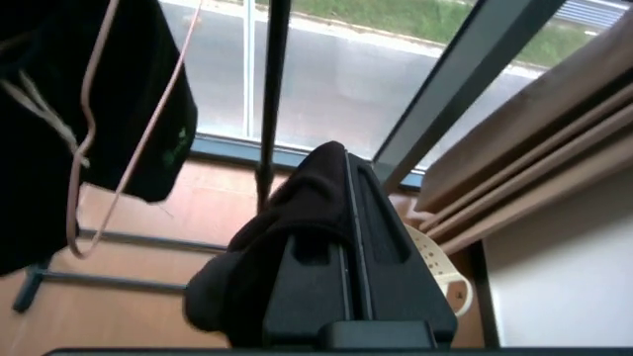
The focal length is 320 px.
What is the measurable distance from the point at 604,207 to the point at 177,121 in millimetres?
1174

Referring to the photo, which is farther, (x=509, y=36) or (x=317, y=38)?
(x=317, y=38)

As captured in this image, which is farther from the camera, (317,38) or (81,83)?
(317,38)

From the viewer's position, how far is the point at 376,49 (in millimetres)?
1100

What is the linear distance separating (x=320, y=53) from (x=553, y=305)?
1137 millimetres

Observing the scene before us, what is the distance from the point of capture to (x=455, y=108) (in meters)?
0.965

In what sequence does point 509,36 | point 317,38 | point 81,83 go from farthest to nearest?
1. point 317,38
2. point 509,36
3. point 81,83

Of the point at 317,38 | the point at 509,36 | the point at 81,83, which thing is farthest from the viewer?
the point at 317,38

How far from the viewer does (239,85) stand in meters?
1.271

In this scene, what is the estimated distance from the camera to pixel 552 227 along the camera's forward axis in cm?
109.4

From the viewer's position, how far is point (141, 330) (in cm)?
112.7

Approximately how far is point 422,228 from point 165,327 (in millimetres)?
1131

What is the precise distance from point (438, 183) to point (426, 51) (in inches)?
21.29

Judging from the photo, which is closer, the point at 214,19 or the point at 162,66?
the point at 162,66

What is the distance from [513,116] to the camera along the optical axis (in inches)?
37.61

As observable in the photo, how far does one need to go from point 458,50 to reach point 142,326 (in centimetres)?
138.9

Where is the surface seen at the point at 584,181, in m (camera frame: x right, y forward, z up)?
(0.717, 0.863, -0.007)

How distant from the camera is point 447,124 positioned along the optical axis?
1026mm

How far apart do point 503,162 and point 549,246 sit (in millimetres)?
343

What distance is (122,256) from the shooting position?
1.221 m

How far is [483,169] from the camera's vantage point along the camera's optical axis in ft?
3.624

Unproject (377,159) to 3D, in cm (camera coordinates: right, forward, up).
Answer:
(28.5, 153.4, 9.1)

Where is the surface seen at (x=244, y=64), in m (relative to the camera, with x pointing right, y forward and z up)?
(-0.267, 1.180, 0.419)
